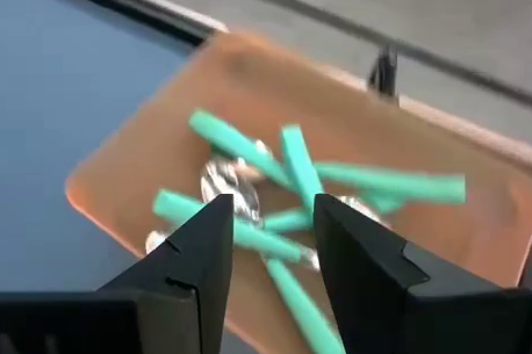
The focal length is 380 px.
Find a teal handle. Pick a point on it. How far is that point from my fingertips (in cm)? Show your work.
Where the fingertips would meet: pixel (282, 217), depth ≈ 10.9 cm
Teal handle: pixel (210, 128), depth ≈ 30.7 cm
Forward = object depth - fingertip depth = 30.7 - 10.9 = 19.8 cm
Right of the fingertips ≈ -3.9 cm
Down from the fingertips ≈ -3.8 cm
Straight-line distance = √(forward² + right² + down²) = √(19.8² + (-3.9)² + (-3.8)²) = 20.5 cm
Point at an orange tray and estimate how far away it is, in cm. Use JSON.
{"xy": [244, 80], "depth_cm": 34.6}
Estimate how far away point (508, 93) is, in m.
1.47
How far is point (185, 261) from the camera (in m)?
0.07
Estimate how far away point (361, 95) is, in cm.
27.8
